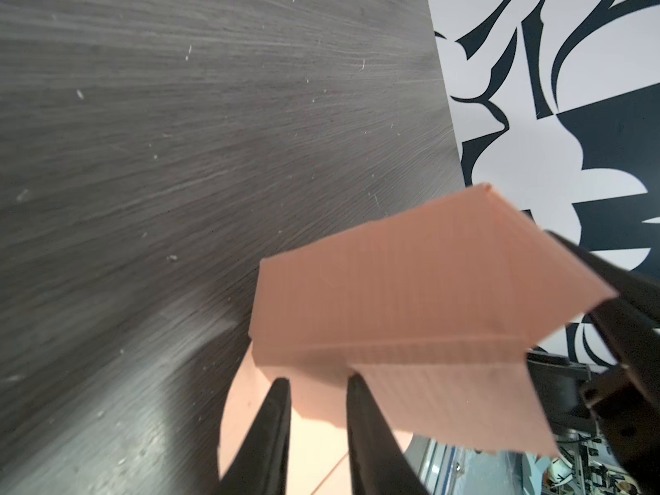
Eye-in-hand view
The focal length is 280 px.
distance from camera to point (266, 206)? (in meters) Looks like 0.174 meters.
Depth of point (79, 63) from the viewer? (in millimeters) Close to 104 millimeters.
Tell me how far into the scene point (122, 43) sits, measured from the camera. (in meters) 0.115 meters, roughly.
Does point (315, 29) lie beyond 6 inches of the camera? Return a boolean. true
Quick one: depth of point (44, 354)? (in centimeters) Maybe 9.3 centimeters.
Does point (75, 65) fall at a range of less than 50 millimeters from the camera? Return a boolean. false
